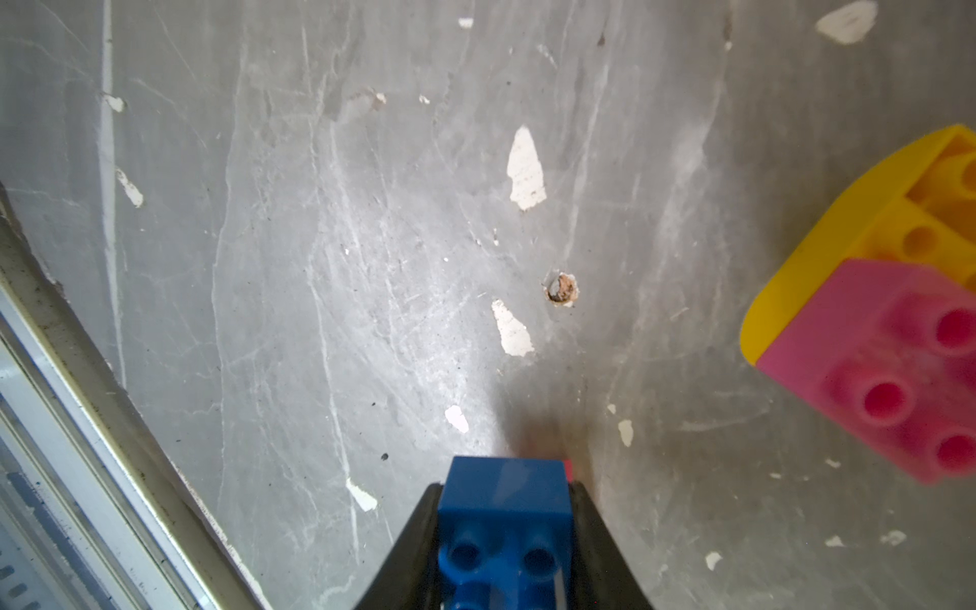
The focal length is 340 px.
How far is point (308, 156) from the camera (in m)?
0.117
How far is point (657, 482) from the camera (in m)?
0.120
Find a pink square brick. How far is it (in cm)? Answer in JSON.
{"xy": [872, 352], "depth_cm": 6.5}
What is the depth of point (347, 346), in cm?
12.8
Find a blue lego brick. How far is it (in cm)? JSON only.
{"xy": [503, 511], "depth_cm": 7.4}
